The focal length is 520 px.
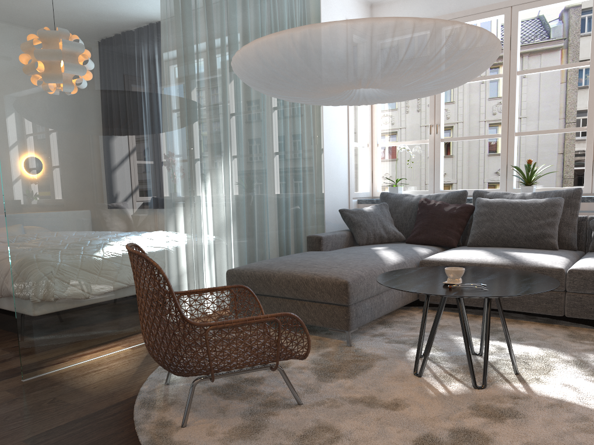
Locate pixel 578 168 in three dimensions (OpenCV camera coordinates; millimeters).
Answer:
(28974, -5570, 53640)

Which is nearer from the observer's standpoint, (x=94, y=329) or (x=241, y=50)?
(x=241, y=50)

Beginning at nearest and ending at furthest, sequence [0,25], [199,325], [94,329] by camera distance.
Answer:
[199,325] → [0,25] → [94,329]

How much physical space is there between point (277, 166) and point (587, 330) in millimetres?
2513

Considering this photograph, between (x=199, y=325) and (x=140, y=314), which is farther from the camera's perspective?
(x=140, y=314)

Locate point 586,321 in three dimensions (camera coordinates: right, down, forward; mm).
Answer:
(1939, 662, 3419)

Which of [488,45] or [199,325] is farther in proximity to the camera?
[488,45]

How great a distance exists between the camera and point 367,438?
1.85 m

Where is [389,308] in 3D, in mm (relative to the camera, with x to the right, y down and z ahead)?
(608, 572, 3371)

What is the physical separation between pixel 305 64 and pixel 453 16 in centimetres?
311

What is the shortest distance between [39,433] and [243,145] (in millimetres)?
2469

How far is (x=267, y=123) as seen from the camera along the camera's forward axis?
4.14 metres

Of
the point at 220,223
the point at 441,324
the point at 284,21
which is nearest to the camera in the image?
the point at 441,324

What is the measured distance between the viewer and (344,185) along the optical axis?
512 centimetres

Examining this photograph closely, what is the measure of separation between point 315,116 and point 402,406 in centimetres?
310

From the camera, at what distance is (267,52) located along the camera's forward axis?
2509 mm

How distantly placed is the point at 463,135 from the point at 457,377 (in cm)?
6198

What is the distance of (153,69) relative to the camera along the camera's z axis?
3236 millimetres

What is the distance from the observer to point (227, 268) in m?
3.78

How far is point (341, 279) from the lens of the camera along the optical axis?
9.78 ft

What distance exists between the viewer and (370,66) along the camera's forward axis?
8.04 feet

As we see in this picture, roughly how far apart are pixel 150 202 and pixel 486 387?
218cm

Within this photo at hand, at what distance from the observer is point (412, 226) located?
4.55 meters
